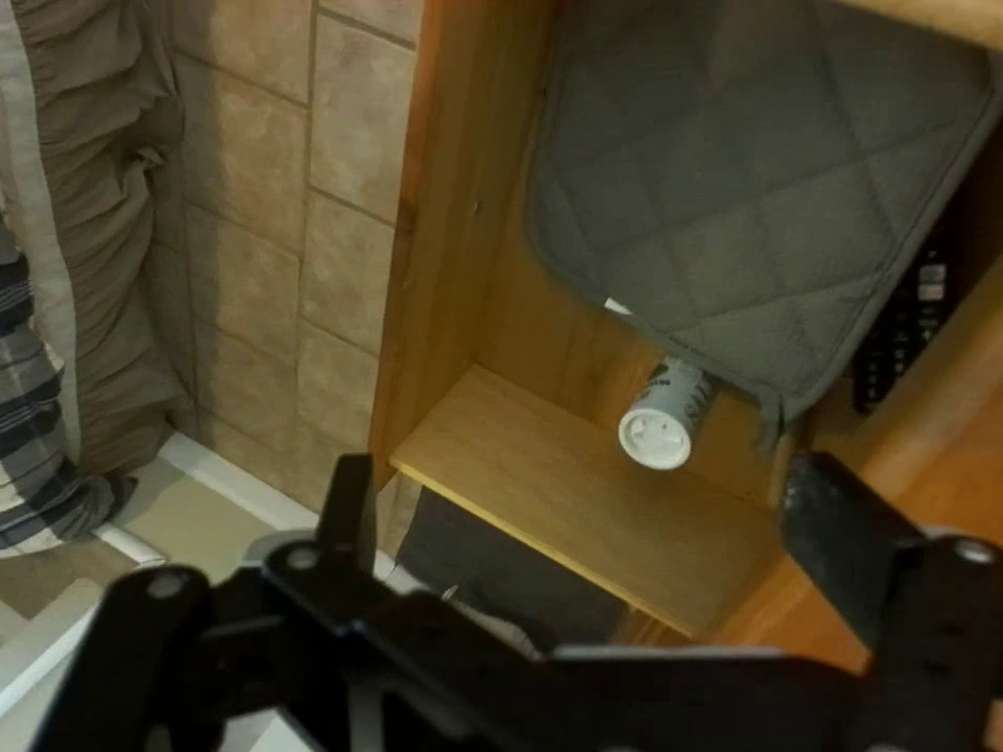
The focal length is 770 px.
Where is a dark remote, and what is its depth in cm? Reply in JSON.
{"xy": [907, 324], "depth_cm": 38.6}
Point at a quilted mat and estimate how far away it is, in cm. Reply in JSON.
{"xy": [750, 198], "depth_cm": 39.7}
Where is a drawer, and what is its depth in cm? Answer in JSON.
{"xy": [583, 501], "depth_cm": 51.6}
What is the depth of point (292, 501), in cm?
209.9
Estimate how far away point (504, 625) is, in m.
1.760
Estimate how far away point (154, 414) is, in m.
2.089
